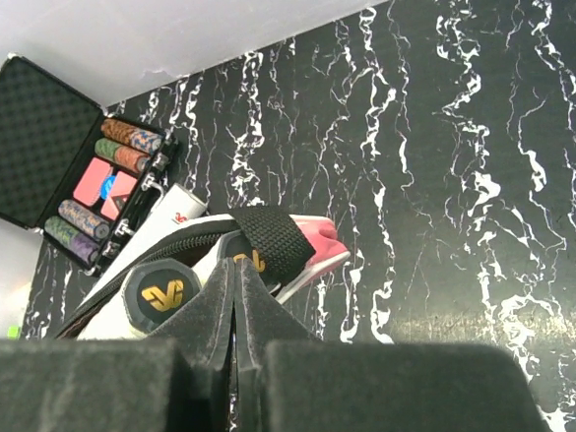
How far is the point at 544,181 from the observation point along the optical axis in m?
0.511

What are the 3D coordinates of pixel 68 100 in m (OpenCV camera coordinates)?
(-0.450, -0.236, 0.822)

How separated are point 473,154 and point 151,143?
0.527 metres

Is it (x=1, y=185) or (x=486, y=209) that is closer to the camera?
(x=486, y=209)

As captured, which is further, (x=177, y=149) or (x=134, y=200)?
(x=177, y=149)

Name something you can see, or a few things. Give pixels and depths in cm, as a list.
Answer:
- black webbing strap [277,236]: 16.9 cm
- black butt caps [161,295]: 14.8 cm

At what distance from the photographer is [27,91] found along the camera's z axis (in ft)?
2.529

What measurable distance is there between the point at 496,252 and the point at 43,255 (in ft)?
2.706

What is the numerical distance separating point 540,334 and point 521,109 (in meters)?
0.268

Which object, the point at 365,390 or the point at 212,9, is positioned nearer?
the point at 365,390

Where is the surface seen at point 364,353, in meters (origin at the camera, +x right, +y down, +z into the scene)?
(0.006, 0.011, 0.034)

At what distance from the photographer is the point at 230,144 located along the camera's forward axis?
732 mm

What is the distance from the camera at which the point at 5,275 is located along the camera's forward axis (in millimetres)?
838

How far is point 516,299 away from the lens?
1.578ft

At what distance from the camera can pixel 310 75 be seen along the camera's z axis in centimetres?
71.4

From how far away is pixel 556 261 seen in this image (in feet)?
1.569

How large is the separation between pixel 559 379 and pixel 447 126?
0.314 m

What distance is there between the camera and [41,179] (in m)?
0.819
